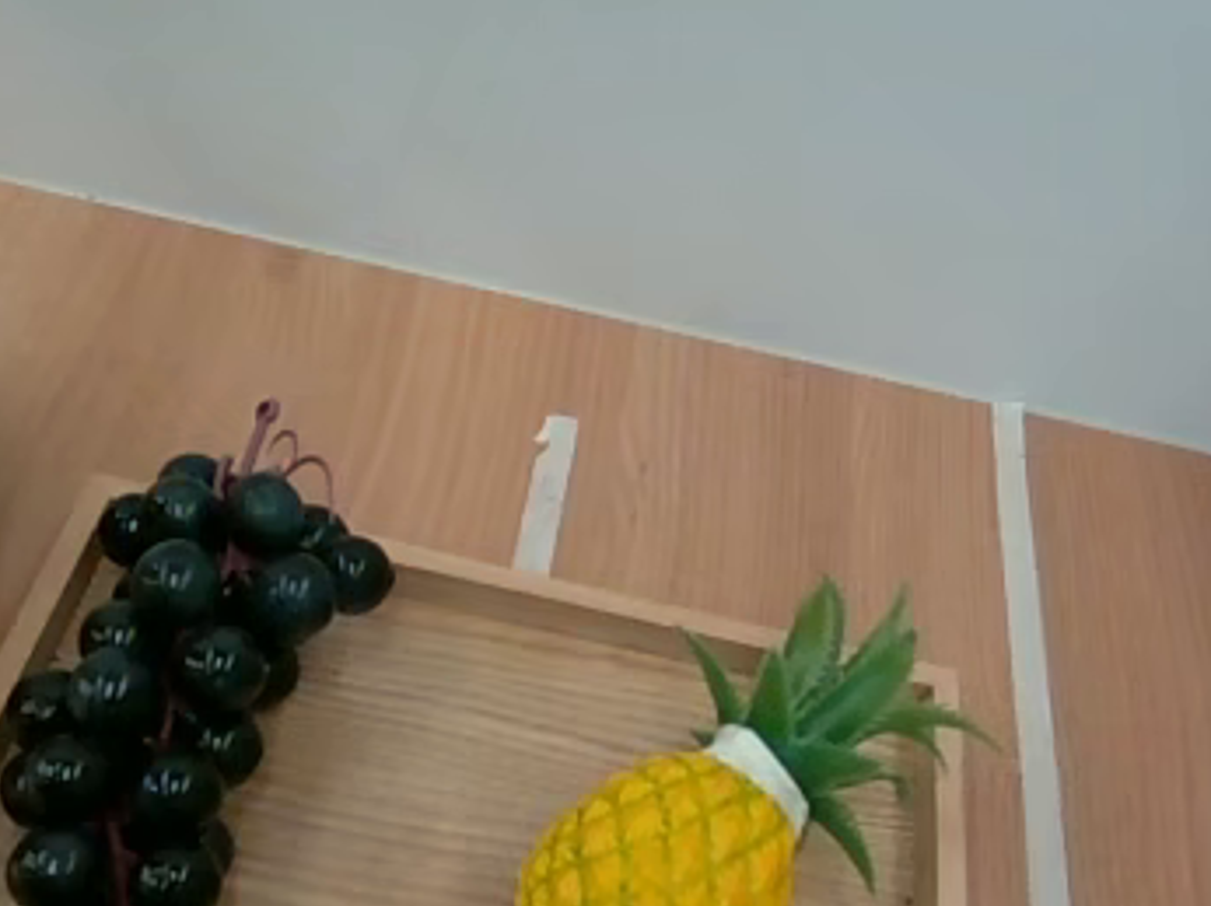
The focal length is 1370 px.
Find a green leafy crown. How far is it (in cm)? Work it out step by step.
Location: (813, 704)
Opposite edges: (777, 760), (914, 635)
Apparent size = √((914 − 777)² + (760 − 635)²) = 185 px
Actual size ≈ 4.5 cm
Depth = focal length × actual size ÷ apparent size = 1370 × 4.5 ÷ 185 = 33.3 cm
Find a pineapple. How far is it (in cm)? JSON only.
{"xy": [652, 897], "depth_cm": 29.9}
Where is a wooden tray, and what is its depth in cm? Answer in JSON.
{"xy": [449, 715], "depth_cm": 38.5}
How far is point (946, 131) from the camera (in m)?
0.436
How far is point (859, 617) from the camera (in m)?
0.445
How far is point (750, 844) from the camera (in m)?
0.313
